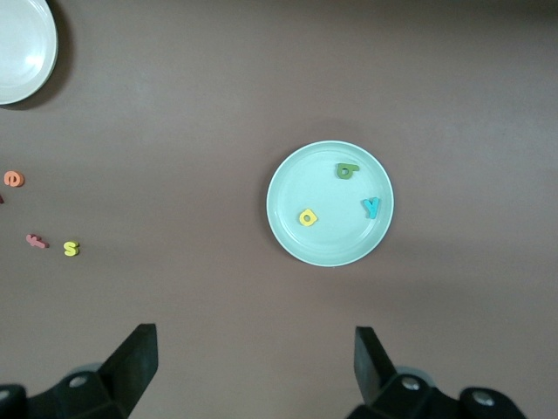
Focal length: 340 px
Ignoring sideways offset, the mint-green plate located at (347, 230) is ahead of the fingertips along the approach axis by 39 cm.
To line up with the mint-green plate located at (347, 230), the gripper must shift right.
